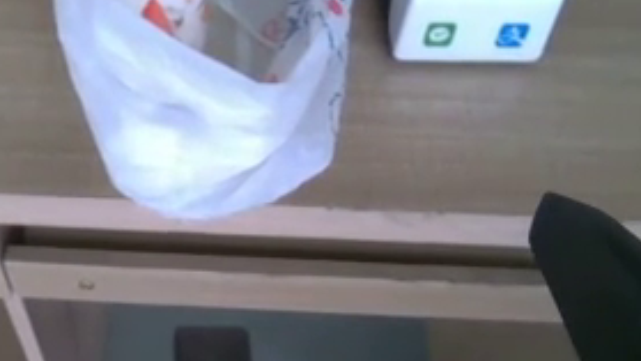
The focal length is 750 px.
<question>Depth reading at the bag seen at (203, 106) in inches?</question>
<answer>13.0</answer>
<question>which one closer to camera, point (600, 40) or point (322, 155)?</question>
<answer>point (322, 155)</answer>
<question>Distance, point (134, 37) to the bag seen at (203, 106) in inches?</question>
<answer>1.6</answer>
